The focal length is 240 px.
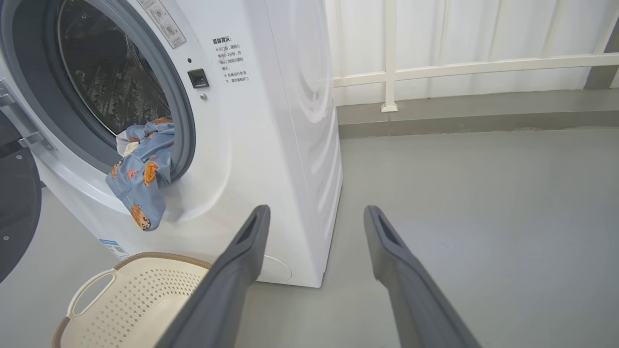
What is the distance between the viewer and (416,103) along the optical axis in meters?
1.054

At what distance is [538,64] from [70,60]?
136.1cm

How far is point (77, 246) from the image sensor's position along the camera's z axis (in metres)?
0.763

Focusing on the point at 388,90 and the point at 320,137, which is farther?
the point at 388,90

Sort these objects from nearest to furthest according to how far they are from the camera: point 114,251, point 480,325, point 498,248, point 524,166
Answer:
point 480,325 < point 498,248 < point 114,251 < point 524,166

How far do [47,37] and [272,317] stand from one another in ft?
2.094

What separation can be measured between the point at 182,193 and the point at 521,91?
130.1 centimetres

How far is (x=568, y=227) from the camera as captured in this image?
1.633 ft

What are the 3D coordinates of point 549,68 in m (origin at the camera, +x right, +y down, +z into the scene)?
(0.891, -0.388, 0.824)

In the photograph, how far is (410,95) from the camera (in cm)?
105.9

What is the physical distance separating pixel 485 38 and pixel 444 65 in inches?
6.57

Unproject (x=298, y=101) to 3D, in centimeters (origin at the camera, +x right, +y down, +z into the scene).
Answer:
(-1.4, -10.5, 34.8)

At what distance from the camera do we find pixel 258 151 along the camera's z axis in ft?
1.016

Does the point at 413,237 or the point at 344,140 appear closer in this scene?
the point at 413,237

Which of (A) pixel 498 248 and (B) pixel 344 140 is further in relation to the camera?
(B) pixel 344 140

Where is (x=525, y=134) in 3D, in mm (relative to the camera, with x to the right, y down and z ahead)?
(765, -137, 807)

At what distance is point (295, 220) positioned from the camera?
37.4 centimetres

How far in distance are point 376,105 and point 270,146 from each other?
0.902 m

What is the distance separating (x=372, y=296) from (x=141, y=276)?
0.503 meters

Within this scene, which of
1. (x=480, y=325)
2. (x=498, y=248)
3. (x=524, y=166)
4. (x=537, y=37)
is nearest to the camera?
(x=480, y=325)

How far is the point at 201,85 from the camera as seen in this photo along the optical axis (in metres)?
0.291

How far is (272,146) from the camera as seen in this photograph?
11.85 inches

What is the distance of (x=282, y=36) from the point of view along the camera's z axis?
0.289m
